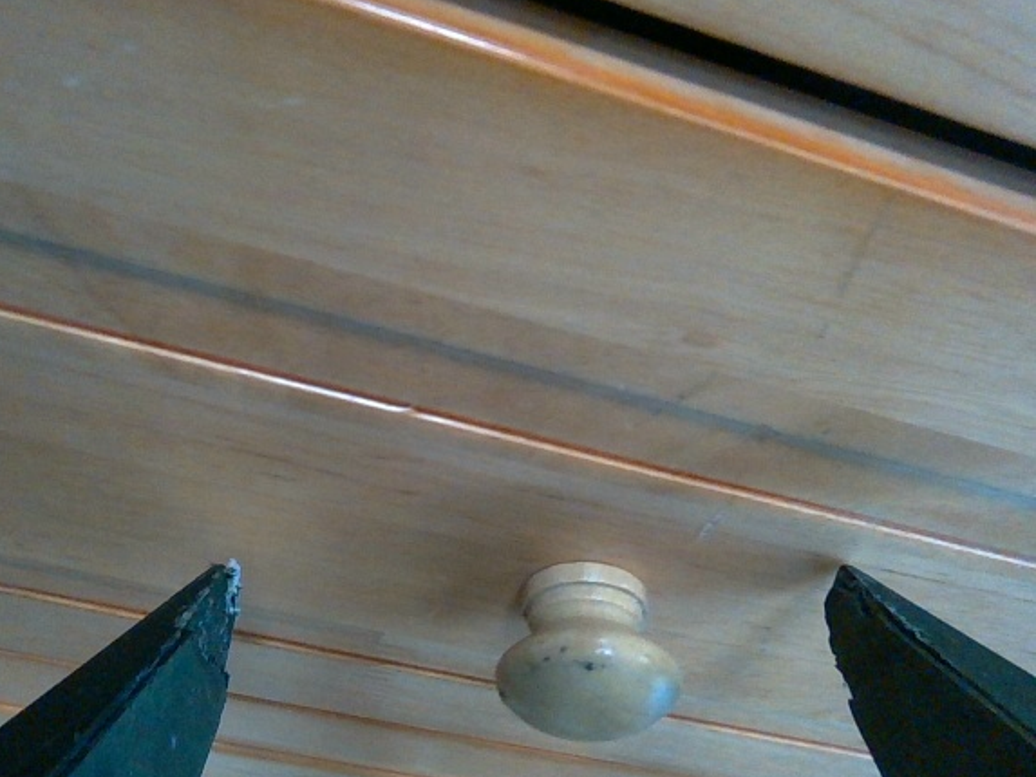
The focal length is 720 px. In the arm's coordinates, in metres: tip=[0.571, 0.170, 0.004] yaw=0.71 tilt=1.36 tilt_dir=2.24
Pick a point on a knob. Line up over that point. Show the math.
Knob: at (588, 664)
Spot straight below the gripper: (515, 583)
Error right in the image ≈ 0.009 m
Error up in the image ≈ -0.011 m
Image right, in the arm's axes = (cos(yaw), sin(yaw)) = (cos(0.71), sin(0.71)) = (0.758, 0.652)
Image up, in the arm's axes = (-sin(yaw), cos(yaw)) = (-0.652, 0.758)
Move = error right × image right + error up × image up = 0.009 × (0.758, 0.652) + (-0.011) × (-0.652, 0.758) = (0.014, -0.002) m
New position = tip + move = (0.571, 0.170) + (0.014, -0.002) = (0.585, 0.168) m
Distance to move = √(0.014² + (-0.002)²) = 0.014 m
Lined up already (within 0.02 m)? 0.014 < 0.02, so yes
